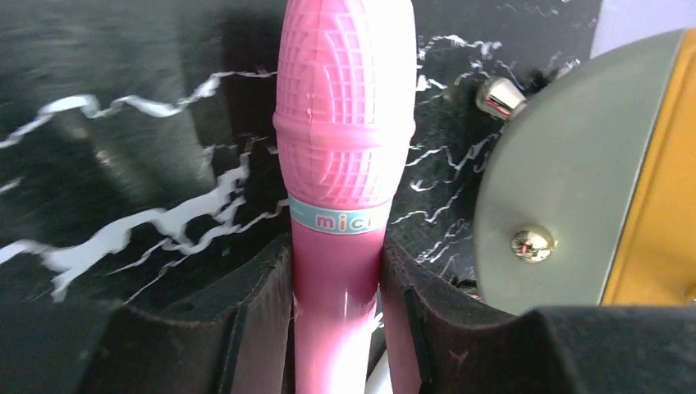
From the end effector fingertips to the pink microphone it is 3 in.
